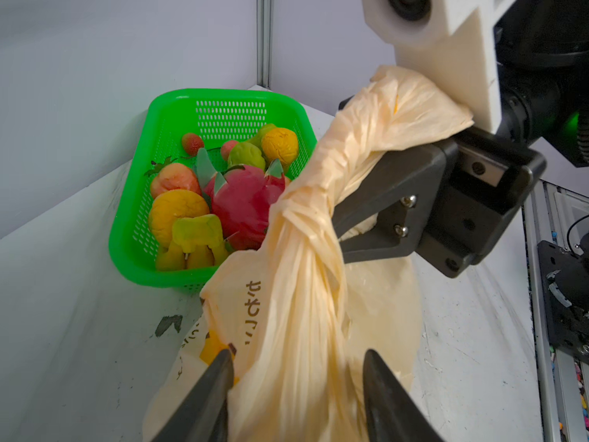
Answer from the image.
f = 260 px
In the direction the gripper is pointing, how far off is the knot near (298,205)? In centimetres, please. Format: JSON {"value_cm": 2.5}
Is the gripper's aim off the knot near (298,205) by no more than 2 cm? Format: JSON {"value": false}
